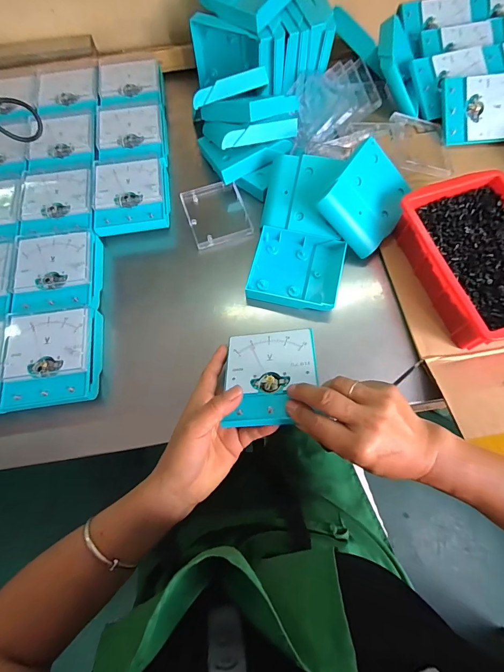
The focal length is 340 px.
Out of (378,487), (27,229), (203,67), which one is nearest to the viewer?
(27,229)

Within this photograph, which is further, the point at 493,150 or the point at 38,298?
the point at 493,150

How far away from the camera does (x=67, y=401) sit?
382mm

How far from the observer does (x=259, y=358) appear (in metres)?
0.37

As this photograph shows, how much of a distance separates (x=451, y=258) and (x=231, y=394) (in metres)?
0.31

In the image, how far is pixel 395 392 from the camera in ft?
0.94

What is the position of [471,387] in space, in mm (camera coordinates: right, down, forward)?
(244, 57, 379)

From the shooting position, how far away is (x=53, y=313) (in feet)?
1.35

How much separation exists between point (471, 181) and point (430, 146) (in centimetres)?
12.8

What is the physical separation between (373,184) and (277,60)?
257 millimetres

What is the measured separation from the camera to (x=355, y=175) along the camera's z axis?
0.42 metres

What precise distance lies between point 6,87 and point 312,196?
0.55m

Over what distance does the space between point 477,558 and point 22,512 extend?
1368 mm

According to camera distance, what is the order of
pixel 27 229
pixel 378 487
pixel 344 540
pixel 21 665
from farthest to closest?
1. pixel 378 487
2. pixel 27 229
3. pixel 344 540
4. pixel 21 665

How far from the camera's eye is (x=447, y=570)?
3.139 ft

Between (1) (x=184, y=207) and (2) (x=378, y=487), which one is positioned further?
(2) (x=378, y=487)

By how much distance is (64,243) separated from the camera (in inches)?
17.80

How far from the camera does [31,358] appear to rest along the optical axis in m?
0.40

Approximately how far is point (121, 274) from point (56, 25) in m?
0.44

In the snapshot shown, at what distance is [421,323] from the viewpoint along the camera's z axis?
0.42 meters

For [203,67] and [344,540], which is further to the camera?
[203,67]

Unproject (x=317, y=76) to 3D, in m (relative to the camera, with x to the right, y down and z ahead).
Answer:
(0.102, -0.406, 0.531)

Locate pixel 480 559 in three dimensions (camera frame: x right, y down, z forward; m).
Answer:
(0.631, 0.618, 0.939)
